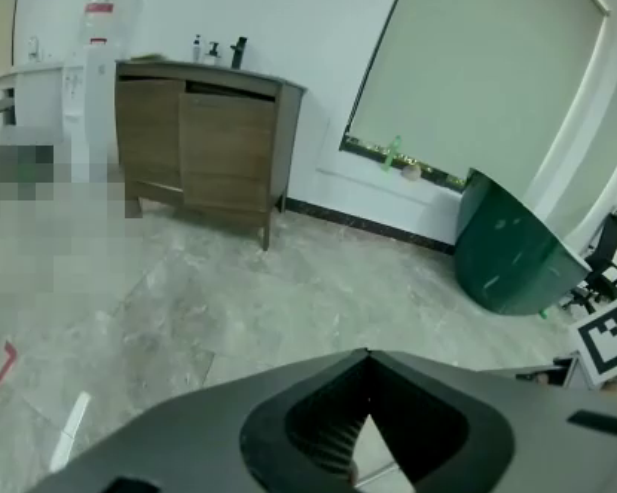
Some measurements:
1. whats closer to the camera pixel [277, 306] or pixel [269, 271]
Pixel [277, 306] is closer to the camera.
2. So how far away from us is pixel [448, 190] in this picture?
Roughly 1320mm from the viewpoint.
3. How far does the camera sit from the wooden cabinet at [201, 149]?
Close to 861mm.
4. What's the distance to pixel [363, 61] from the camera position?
About 960mm.
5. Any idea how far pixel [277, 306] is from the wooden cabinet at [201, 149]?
Straight line: 692mm.
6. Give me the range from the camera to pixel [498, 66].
I'd say 851mm.
